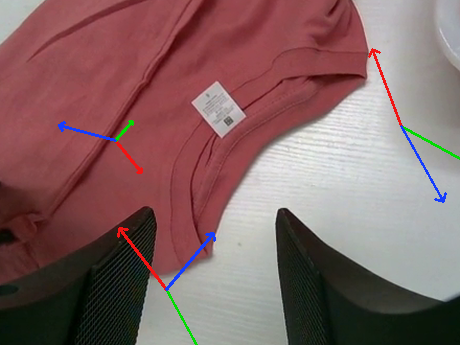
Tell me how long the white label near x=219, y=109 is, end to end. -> approximately 0.037m
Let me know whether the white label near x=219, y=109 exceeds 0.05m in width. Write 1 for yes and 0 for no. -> 0
